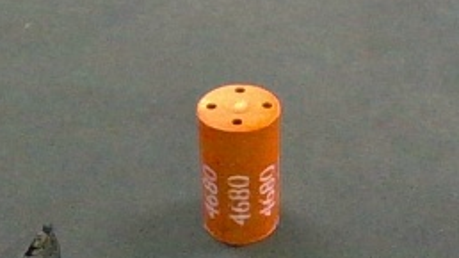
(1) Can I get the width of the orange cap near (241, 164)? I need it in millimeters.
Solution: I'd estimate 43 mm.
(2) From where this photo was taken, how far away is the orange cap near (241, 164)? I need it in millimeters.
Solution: Estimated at 372 mm.
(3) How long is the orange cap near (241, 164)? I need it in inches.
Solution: Somewhere around 3.6 in.
